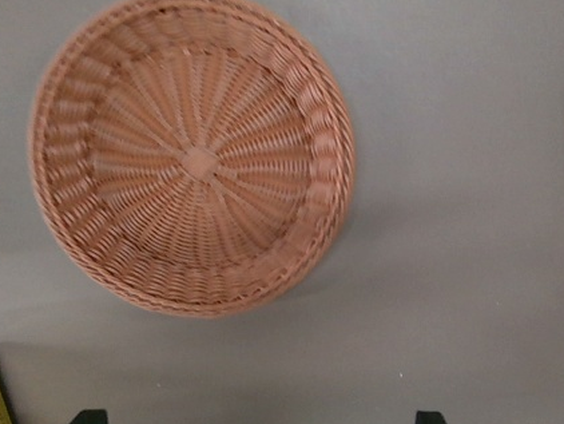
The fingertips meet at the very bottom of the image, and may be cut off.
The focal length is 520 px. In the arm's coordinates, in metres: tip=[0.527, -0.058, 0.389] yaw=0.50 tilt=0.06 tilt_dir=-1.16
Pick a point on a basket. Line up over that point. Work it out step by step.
Basket: at (190, 153)
Where the gripper would land: (292, 222)
Error right in the picture ~ -0.099 m
Error up in the picture ~ 0.069 m
Picture right, in the arm's axes = (cos(yaw), sin(yaw)) = (cos(0.50), sin(0.50)) = (0.878, 0.479)
Picture up, in the arm's axes = (-sin(yaw), cos(yaw)) = (-0.479, 0.878)
Move = error right * picture right + error up * picture up = -0.099 * (0.878, 0.479) + 0.069 * (-0.479, 0.878) = (-0.120, 0.013) m
Target = tip + move = (0.527, -0.058) + (-0.120, 0.013) = (0.407, -0.045) m
Distance to move = sqrt((-0.120)**2 + 0.013**2) = 0.121 m
Already lined up (within 0.02 m)? 0.121 >= 0.02, so no
